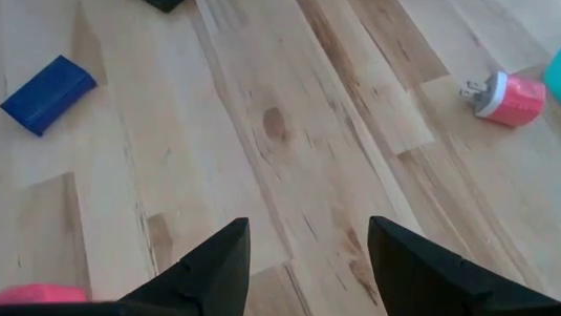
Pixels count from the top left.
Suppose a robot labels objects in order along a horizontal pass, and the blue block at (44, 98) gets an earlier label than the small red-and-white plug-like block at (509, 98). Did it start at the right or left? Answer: left
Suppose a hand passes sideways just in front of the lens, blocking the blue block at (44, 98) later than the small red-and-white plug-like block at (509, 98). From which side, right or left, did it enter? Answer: right
